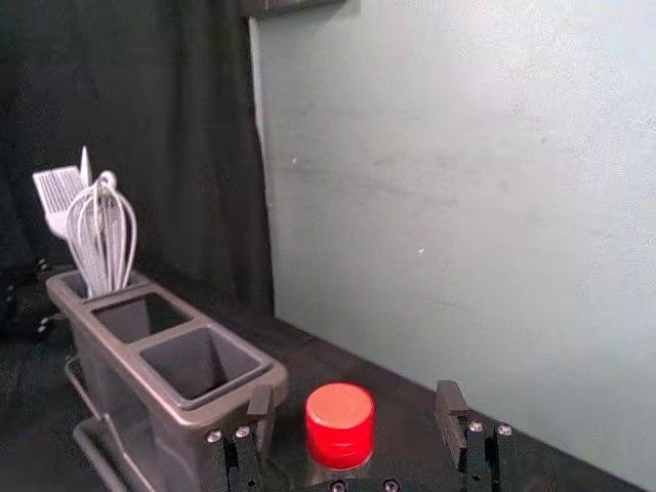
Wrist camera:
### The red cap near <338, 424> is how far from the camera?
approximately 6.3 inches

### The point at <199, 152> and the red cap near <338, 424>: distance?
approximately 33.6 inches

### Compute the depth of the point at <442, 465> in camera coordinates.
approximately 13.8 inches

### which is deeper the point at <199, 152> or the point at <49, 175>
the point at <199, 152>

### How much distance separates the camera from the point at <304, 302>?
approximately 39.4 inches

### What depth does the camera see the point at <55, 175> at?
approximately 11.6 inches

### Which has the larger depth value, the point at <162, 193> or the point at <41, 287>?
the point at <162, 193>

